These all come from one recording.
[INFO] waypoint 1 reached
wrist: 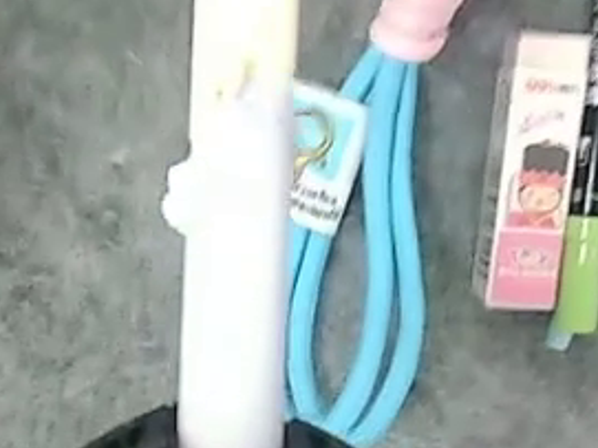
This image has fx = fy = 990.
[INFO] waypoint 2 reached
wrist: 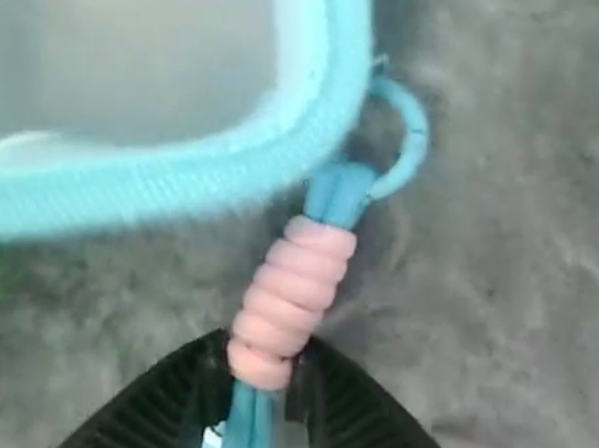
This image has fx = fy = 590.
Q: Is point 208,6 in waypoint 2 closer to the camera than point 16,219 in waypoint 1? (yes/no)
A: Yes
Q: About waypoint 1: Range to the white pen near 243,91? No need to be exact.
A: 12 cm
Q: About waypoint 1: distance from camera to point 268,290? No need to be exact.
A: 12 cm
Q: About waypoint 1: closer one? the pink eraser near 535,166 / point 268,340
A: Point 268,340
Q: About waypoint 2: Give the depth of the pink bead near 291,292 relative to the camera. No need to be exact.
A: 11 cm
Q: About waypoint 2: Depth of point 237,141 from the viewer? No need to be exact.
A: 11 cm
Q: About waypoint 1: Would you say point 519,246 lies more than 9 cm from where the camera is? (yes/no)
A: Yes
